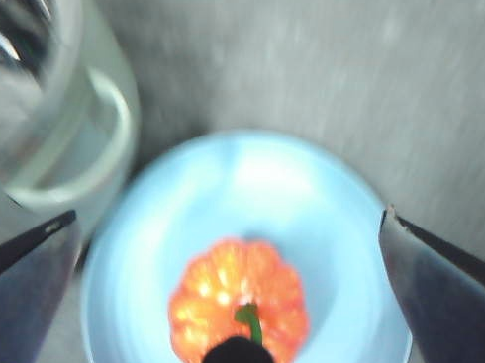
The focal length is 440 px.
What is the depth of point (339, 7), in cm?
39.0
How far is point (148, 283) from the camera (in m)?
0.30
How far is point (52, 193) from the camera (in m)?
0.21
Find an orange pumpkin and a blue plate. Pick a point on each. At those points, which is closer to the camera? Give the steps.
Orange pumpkin: at (237, 290), depth ≈ 23.8 cm
Blue plate: at (265, 186), depth ≈ 32.0 cm
Comparison: 23.8 < 32.0
Closer: orange pumpkin
